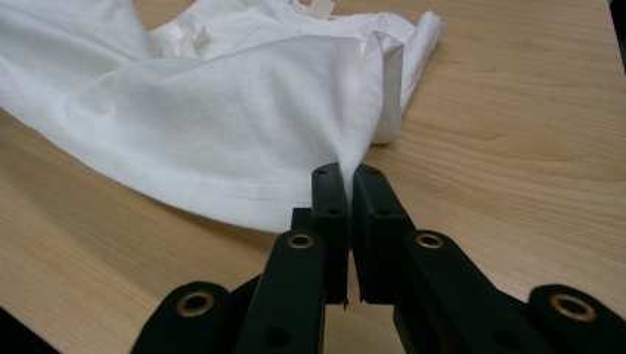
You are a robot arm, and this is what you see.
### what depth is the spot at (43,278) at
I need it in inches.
Depth: 7.0 inches.

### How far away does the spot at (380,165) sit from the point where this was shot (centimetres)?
Looks like 22.9 centimetres.

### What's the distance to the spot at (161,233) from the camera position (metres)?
Close to 0.195 metres.

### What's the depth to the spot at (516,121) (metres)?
0.256 metres or so.

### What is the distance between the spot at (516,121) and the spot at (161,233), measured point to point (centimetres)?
Roughly 27.4 centimetres in a straight line.

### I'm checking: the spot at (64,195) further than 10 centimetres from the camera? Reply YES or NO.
YES.

